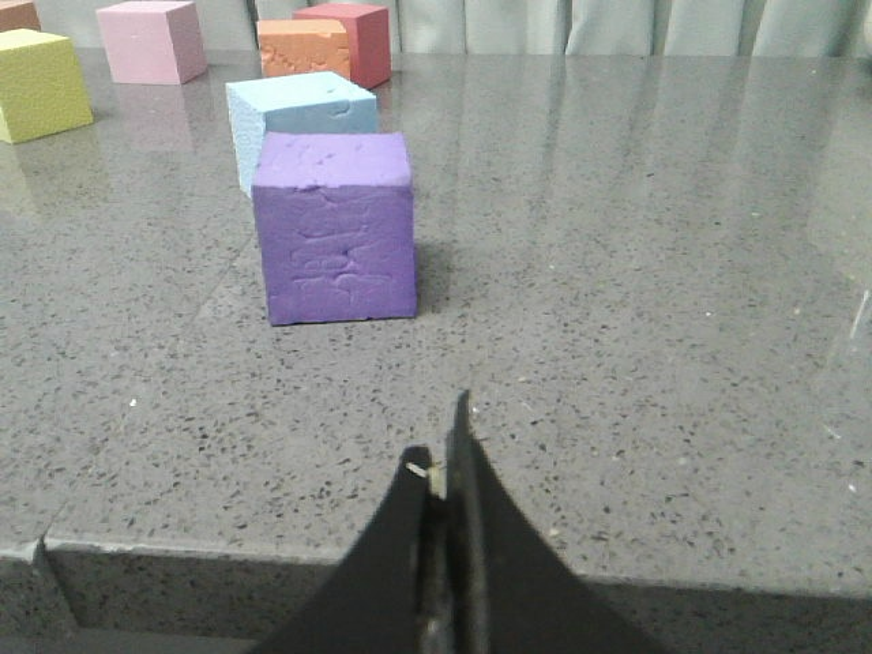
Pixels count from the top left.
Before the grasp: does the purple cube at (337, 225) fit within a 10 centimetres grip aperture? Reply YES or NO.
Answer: YES
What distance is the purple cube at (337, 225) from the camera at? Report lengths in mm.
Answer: 250 millimetres
